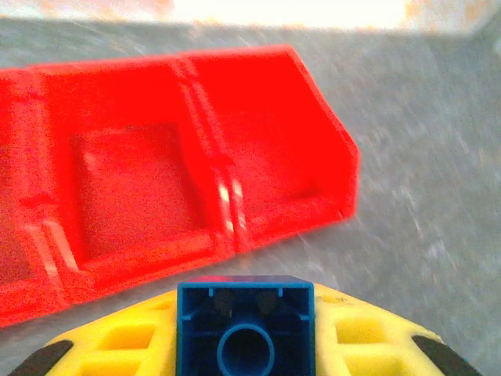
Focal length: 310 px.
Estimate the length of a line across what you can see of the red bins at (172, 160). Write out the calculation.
Actual size ≈ 18.6 cm
Opposite edges: (164, 56), (182, 271)
Size in the image = √((182 − 164)² + (271 − 56)²) = 216 px
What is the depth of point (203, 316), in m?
0.073
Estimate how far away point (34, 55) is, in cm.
35.1
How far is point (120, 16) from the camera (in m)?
0.422
